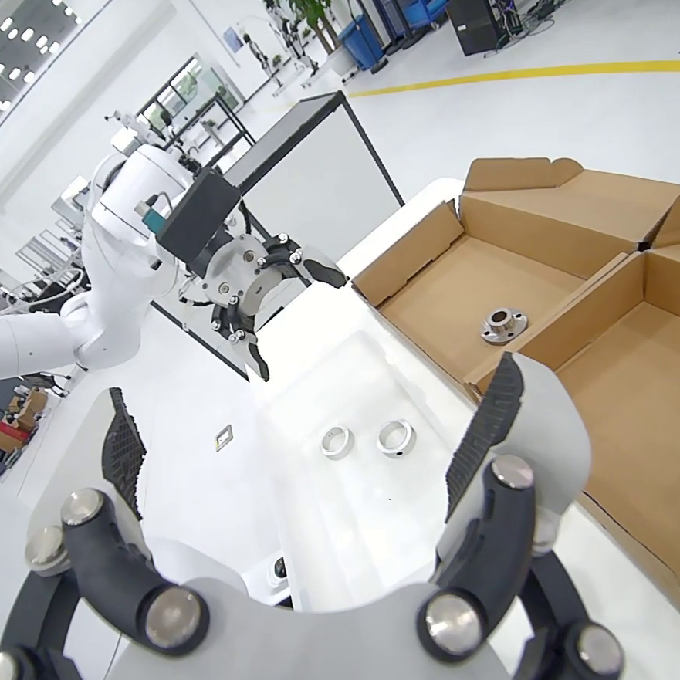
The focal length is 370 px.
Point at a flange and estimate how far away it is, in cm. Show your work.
Position in the image: (502, 324)
Endpoints: (484, 339), (521, 312)
Size in the image = sqrt((521 - 484)^2 + (339 - 312)^2) = 46 px
Actual size ≈ 5.9 cm
Depth = focal length * actual size / size in the image = 370 * 5.9 / 46 = 47.5 cm
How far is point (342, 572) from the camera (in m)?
0.412
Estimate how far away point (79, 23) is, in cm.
416.7
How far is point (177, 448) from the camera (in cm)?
221.1
